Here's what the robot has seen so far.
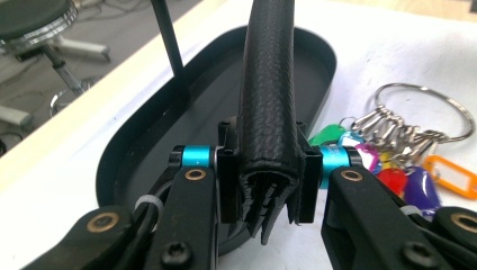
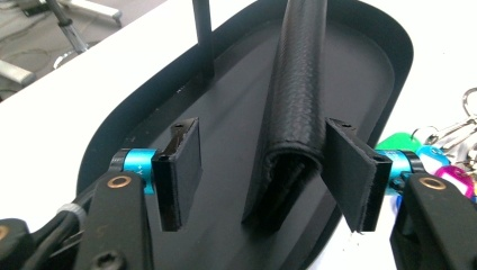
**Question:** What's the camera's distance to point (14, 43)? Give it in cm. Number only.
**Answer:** 135.2

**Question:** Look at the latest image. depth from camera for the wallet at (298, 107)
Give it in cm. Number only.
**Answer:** 8.4

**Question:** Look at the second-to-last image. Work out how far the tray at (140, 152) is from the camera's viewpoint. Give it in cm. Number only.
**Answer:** 24.0

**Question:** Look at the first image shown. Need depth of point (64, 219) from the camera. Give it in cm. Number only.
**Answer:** 20.8

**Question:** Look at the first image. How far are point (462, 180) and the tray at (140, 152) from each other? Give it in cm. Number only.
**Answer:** 28.3

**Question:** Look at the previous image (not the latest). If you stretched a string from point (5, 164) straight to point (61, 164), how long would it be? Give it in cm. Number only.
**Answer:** 8.0

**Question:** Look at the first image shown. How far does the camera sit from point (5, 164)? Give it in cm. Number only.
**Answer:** 26.7

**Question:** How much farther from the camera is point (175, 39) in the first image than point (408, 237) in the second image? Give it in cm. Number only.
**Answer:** 15.9

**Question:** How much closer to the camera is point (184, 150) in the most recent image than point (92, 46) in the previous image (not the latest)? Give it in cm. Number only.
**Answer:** 139.1

